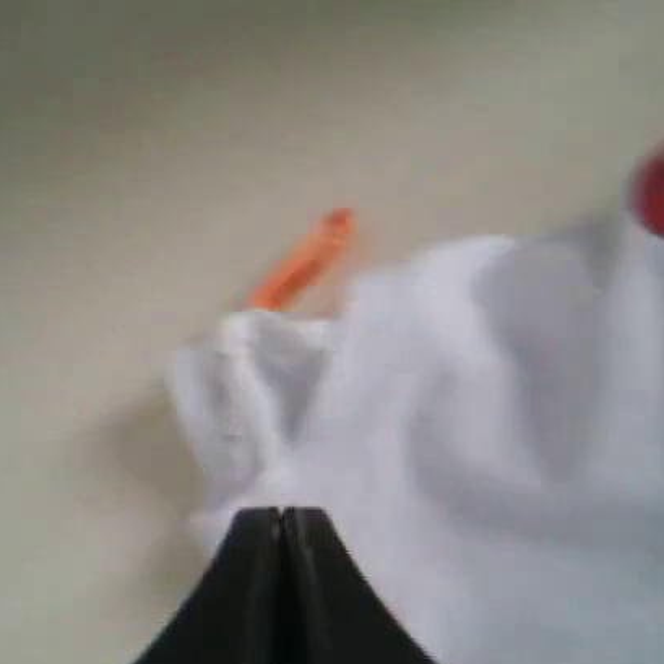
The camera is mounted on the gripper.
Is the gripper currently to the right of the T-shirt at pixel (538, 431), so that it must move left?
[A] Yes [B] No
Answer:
[B] No
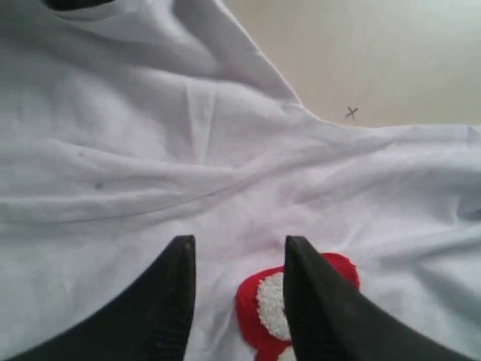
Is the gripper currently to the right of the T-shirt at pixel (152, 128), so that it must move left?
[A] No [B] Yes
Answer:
[B] Yes
